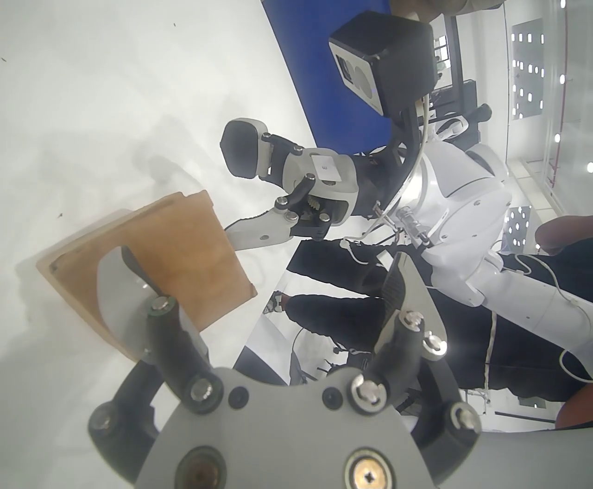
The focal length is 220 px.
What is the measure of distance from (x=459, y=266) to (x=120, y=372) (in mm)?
403

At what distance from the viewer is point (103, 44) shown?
172mm

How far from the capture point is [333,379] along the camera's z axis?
6.2 centimetres

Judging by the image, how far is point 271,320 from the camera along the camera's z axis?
1.36 metres

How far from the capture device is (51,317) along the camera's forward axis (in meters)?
0.14

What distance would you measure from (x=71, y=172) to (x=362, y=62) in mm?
209

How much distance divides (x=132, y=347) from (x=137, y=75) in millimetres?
246

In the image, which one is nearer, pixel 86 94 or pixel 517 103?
pixel 86 94

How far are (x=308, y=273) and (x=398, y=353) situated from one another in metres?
1.01

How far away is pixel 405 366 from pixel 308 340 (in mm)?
1867

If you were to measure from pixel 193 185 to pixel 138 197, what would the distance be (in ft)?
0.20

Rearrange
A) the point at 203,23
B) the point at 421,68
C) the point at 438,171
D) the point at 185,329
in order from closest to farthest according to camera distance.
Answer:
the point at 185,329
the point at 421,68
the point at 438,171
the point at 203,23

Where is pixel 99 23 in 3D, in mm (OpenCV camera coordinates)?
(-165, -193, 168)

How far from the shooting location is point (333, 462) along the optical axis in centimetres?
4.5

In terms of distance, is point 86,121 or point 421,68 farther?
point 86,121

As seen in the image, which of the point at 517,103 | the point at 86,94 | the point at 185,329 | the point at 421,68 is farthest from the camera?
the point at 517,103

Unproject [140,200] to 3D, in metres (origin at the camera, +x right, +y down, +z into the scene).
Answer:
(-0.133, -0.039, 0.195)

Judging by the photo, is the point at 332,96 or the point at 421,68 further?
the point at 332,96

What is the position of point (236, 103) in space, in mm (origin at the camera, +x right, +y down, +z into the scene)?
(-71, -194, 299)

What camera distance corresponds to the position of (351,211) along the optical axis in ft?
0.61

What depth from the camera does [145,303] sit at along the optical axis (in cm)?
7.8

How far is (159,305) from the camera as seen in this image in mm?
77

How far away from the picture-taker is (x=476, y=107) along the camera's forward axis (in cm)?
249.8
